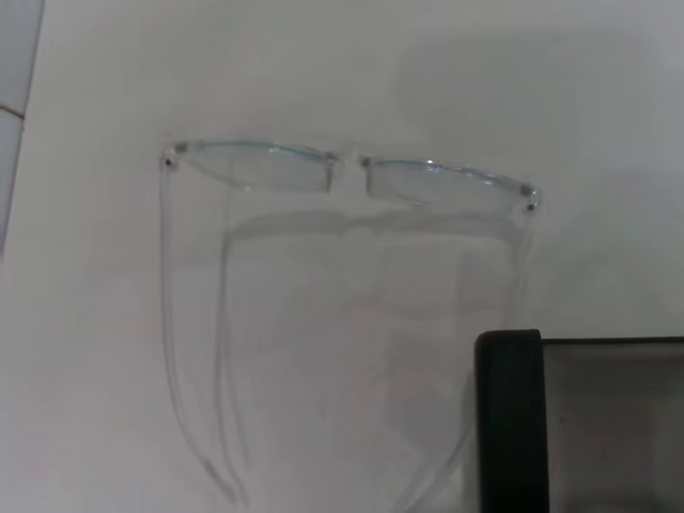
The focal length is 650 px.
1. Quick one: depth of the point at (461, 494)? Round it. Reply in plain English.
Its depth is about 26 centimetres.
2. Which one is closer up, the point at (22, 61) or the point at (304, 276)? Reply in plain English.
The point at (304, 276) is nearer the lens.
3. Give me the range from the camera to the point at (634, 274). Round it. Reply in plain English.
24 centimetres, roughly.
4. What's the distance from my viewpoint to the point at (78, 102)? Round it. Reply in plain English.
Looks like 42 centimetres.
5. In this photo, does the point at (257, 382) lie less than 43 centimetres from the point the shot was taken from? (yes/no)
Yes.
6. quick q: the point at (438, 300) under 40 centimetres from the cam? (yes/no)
Yes.
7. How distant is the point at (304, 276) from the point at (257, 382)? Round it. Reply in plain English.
The distance is about 6 centimetres.
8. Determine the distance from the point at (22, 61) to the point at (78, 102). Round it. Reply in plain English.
Roughly 5 centimetres.
